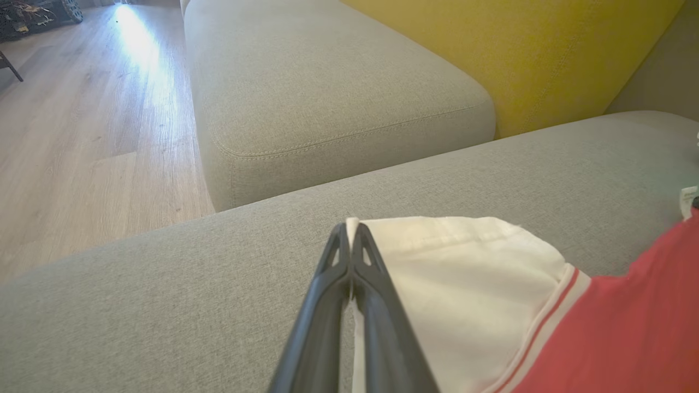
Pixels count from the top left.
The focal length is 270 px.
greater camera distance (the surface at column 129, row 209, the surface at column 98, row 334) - the surface at column 129, row 209
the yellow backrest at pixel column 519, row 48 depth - 50 centimetres
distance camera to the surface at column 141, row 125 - 101 centimetres
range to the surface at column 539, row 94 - 51 centimetres
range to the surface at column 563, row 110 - 54 centimetres
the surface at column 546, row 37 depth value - 45 centimetres
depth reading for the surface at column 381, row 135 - 44 centimetres
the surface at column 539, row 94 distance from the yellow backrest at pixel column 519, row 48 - 10 centimetres
